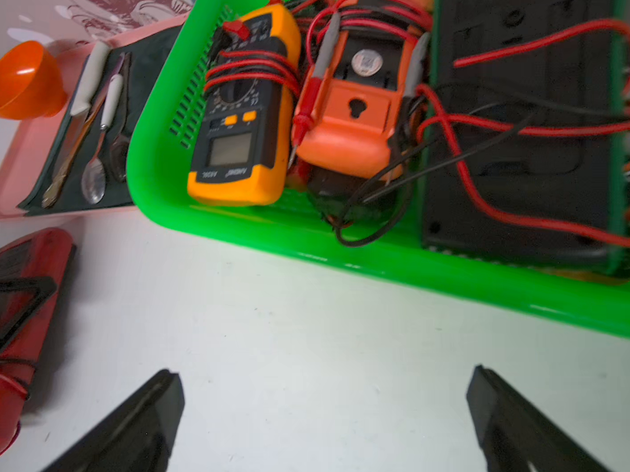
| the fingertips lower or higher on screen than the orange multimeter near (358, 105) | Lower. |
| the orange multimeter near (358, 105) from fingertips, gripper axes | Right 0.9 inches / up 2.3 inches / forward 5.6 inches. |
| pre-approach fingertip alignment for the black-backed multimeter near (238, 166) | Left 2.2 inches / up 1.0 inches. |
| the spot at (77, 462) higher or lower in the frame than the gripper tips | Lower. |
